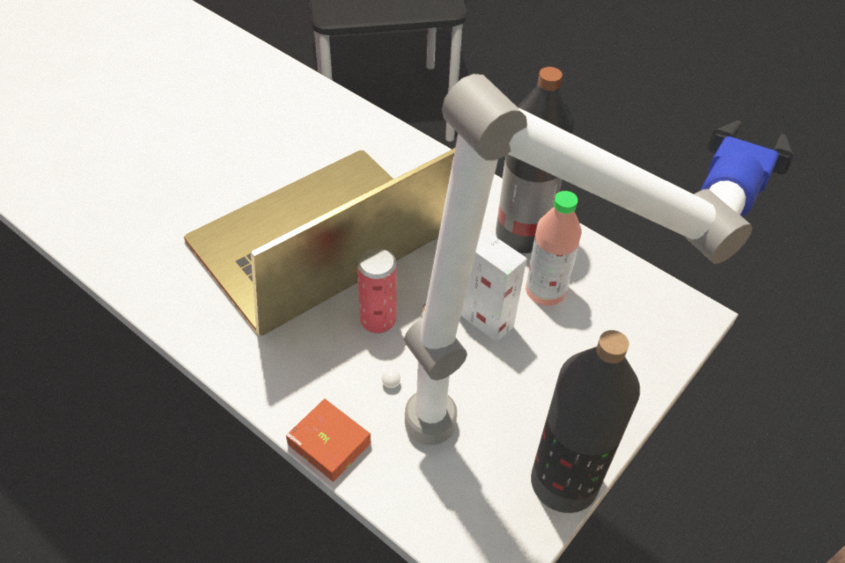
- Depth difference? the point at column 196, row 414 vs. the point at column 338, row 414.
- The point at column 196, row 414 is more remote from the camera than the point at column 338, row 414 by 95.6 cm.
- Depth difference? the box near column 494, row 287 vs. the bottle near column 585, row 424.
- The box near column 494, row 287 is more remote from the camera than the bottle near column 585, row 424 by 24.8 cm.
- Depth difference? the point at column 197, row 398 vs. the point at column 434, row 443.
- The point at column 197, row 398 is more remote from the camera than the point at column 434, row 443 by 98.4 cm.
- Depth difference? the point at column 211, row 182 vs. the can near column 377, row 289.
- The point at column 211, row 182 is more remote from the camera than the can near column 377, row 289 by 26.9 cm.
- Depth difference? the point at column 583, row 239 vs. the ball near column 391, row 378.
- The point at column 583, row 239 is more remote from the camera than the ball near column 391, row 378 by 20.3 cm.
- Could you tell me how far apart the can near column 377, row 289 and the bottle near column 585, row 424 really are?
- The direct distance between the can near column 377, row 289 and the bottle near column 585, row 424 works out to 36.9 cm.
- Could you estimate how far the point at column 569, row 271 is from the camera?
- Seen from the camera, the point at column 569, row 271 lies at a depth of 121.2 cm.
